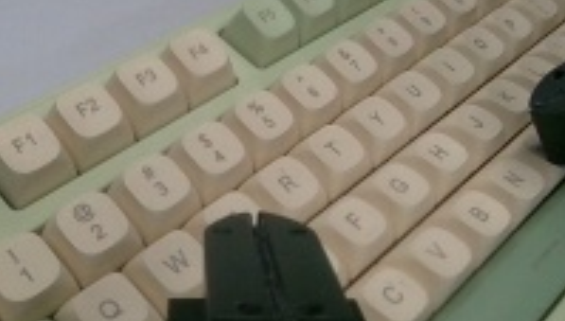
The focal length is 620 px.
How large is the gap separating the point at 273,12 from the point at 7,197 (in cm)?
9.9

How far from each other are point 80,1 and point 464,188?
0.162m

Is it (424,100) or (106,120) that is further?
(424,100)

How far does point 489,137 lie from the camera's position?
18.9 centimetres

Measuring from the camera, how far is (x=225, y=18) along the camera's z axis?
0.653ft

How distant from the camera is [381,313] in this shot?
141mm

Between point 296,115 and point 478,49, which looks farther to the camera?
point 478,49

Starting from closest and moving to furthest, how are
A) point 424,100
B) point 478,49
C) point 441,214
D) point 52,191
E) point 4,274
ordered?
point 4,274
point 52,191
point 441,214
point 424,100
point 478,49

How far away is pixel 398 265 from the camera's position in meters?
0.153

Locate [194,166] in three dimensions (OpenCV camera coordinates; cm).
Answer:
(-2.2, 0.2, 15.4)

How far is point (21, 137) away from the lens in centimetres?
14.2

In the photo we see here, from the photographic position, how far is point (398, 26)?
0.209 meters

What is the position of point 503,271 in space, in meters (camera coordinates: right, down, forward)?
(0.054, 0.028, 0.159)

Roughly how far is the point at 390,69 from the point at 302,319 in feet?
0.450

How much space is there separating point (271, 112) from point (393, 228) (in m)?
0.045

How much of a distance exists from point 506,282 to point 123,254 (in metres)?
0.093

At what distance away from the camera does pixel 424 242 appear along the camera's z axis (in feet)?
0.519

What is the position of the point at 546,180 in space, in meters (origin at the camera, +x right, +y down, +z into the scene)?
(0.072, 0.006, 0.182)

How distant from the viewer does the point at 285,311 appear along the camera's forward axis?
7.7 cm

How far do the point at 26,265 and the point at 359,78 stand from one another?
0.110 meters

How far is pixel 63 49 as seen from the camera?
0.223 meters

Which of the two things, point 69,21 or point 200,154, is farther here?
point 69,21

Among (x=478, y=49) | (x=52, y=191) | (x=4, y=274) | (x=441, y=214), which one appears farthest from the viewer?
(x=478, y=49)
